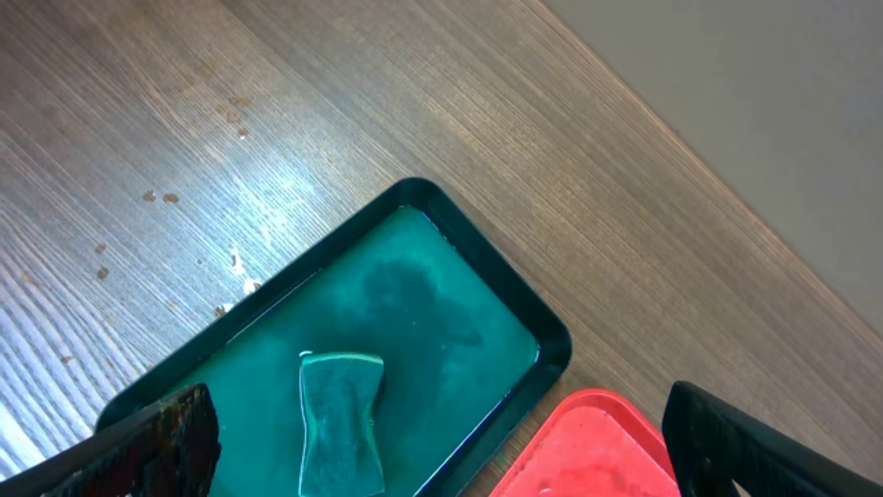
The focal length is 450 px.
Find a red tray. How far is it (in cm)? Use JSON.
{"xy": [596, 454], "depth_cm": 35.3}
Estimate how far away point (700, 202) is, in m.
0.46
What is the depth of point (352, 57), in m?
0.41
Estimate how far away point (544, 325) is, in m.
0.35
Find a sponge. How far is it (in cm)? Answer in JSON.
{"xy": [341, 471], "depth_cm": 30.2}
